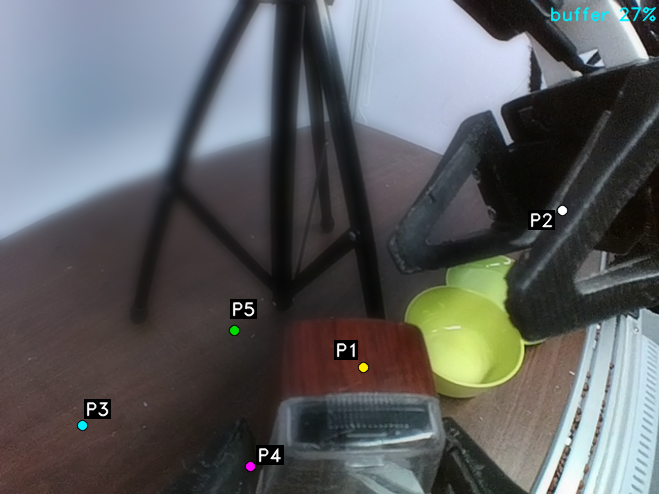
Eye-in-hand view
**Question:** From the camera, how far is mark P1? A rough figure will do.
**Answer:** 77 millimetres

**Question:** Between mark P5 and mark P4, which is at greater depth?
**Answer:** mark P5

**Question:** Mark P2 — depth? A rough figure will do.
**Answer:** 60 millimetres

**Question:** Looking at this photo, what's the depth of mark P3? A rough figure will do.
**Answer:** 216 millimetres

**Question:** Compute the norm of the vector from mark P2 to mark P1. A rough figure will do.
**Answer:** 56 millimetres

